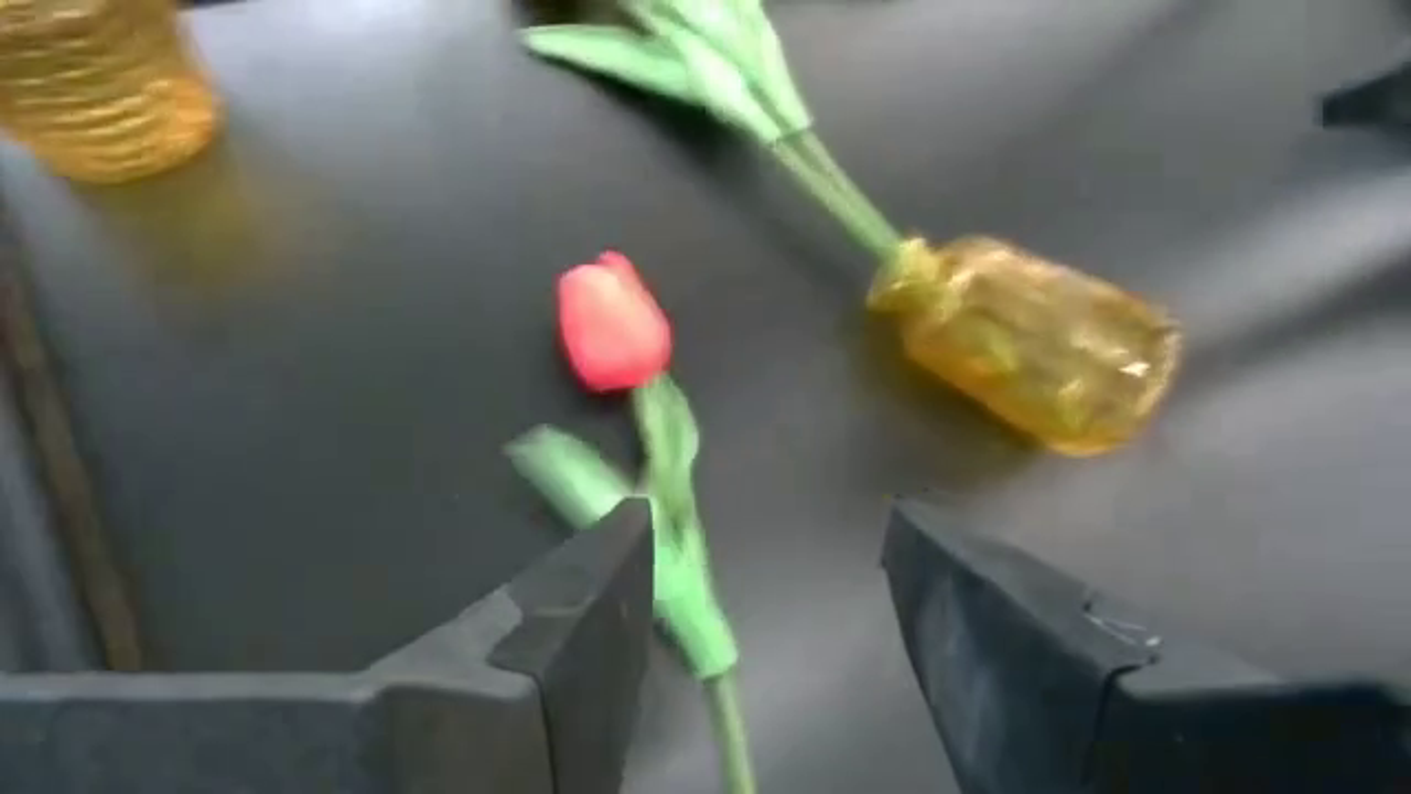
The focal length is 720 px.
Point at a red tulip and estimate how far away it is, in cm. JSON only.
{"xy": [614, 327], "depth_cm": 24.5}
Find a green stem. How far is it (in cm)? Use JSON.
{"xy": [733, 739], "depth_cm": 24.6}
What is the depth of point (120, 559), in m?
0.215
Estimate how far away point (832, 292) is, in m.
0.312
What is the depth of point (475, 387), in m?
0.259
